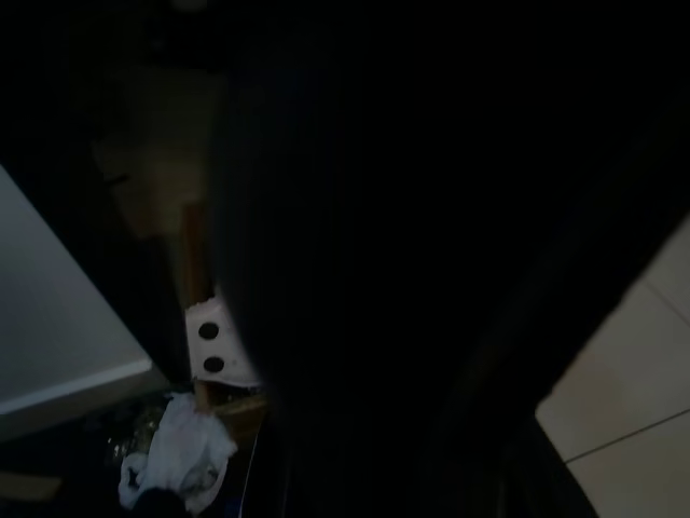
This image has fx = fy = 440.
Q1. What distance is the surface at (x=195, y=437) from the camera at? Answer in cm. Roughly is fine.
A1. ~71 centimeters

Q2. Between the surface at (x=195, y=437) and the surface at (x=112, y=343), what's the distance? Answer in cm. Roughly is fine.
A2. ~20 centimeters

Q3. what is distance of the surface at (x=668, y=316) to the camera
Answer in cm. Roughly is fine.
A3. ~85 centimeters

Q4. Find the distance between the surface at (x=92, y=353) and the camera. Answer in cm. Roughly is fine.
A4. ~69 centimeters

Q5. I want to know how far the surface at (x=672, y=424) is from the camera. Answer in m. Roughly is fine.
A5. ~0.73 meters

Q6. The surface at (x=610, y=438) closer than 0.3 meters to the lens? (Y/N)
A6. N

